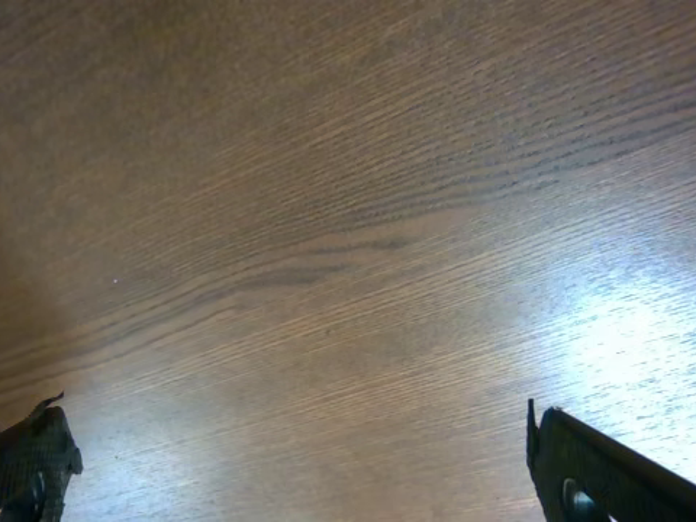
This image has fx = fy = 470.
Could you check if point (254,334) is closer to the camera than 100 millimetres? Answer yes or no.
No
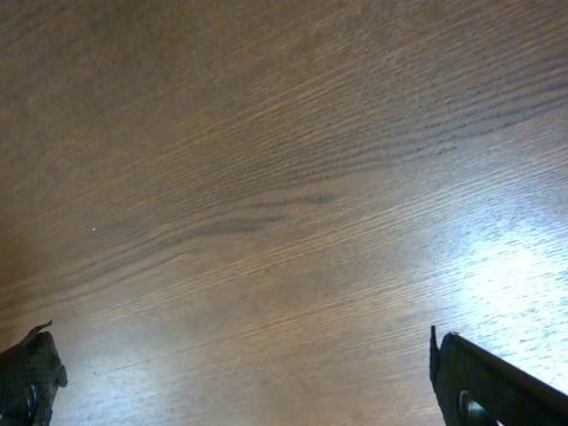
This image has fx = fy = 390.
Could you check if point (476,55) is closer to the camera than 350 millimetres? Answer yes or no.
Yes
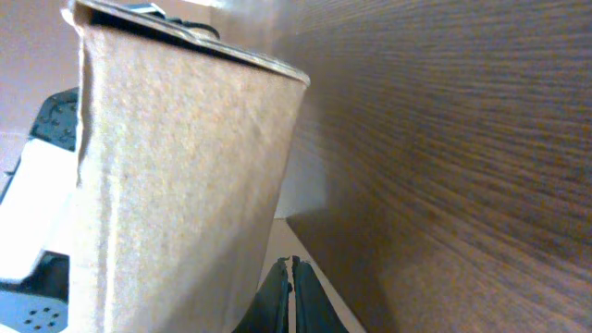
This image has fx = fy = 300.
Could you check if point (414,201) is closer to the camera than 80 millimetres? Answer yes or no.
No
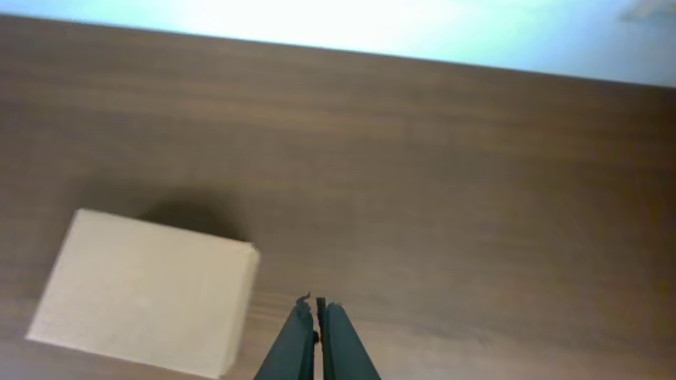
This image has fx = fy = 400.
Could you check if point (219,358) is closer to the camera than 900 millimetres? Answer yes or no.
Yes
